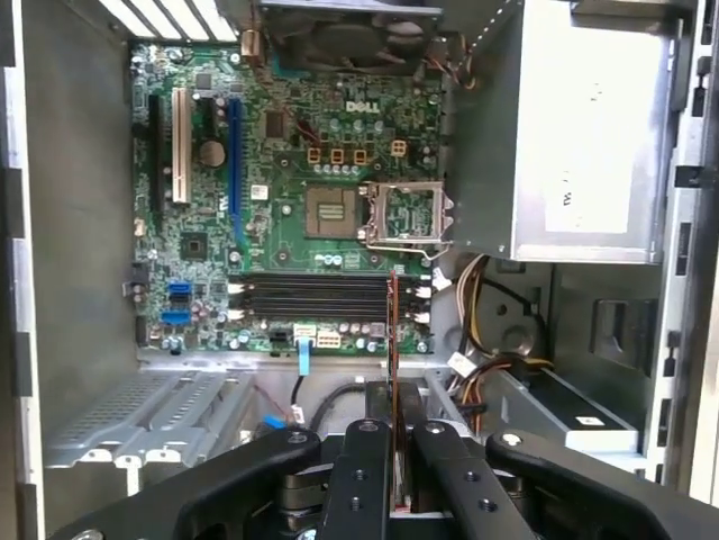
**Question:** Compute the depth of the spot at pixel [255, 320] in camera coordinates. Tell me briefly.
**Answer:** Along the camera's viewing axis, the spot at pixel [255, 320] is 37.0 centimeters out.

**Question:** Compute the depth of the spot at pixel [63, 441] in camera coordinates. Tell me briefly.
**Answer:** Along the camera's viewing axis, the spot at pixel [63, 441] is 24.9 centimeters out.

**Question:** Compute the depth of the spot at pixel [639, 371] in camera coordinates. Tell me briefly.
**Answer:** Along the camera's viewing axis, the spot at pixel [639, 371] is 24.5 centimeters out.

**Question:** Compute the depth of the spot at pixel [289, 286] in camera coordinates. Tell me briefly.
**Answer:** Along the camera's viewing axis, the spot at pixel [289, 286] is 36.4 centimeters out.

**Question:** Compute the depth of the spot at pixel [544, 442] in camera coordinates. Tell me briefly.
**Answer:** Along the camera's viewing axis, the spot at pixel [544, 442] is 10.7 centimeters out.

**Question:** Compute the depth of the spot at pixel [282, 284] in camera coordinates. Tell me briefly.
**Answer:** Along the camera's viewing axis, the spot at pixel [282, 284] is 36.2 centimeters out.

